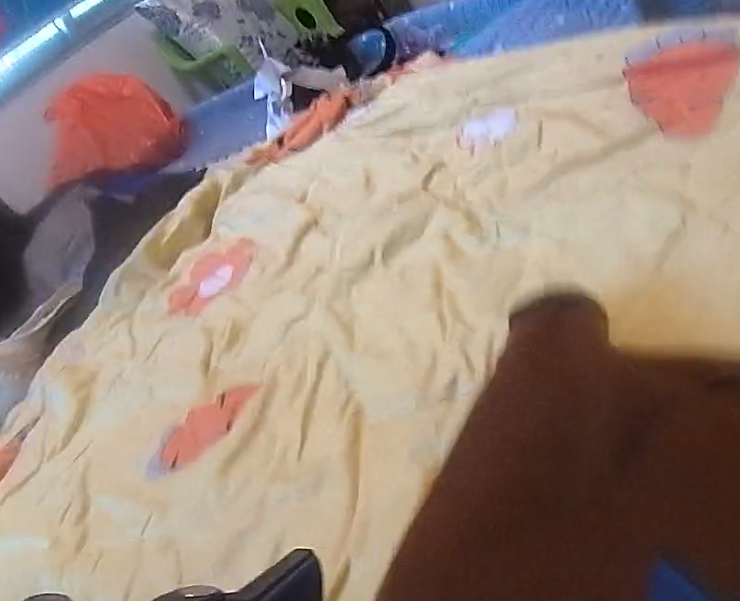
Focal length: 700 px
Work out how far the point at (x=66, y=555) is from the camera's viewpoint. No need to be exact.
40 centimetres

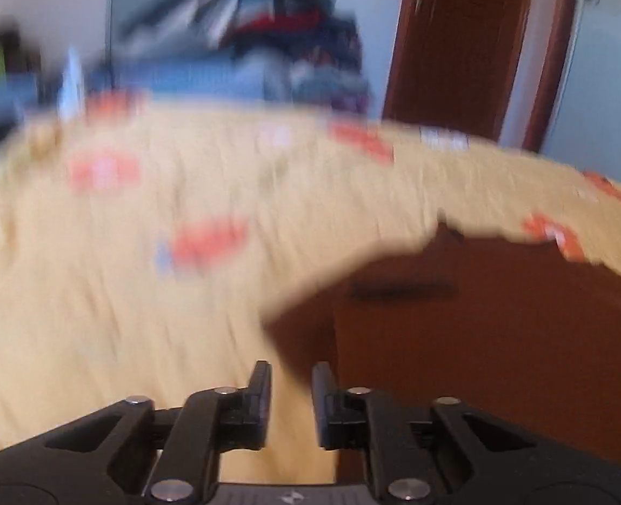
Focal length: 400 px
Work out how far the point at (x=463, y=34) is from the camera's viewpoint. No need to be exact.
223 centimetres

